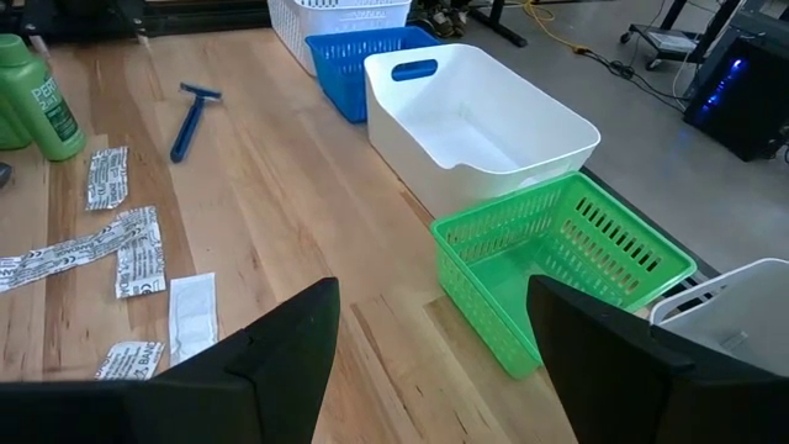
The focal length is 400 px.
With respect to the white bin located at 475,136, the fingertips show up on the left side of the frame.
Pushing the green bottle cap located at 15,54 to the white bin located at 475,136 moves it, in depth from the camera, farther
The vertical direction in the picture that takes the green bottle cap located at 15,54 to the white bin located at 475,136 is down.
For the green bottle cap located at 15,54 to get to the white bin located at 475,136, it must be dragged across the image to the right.
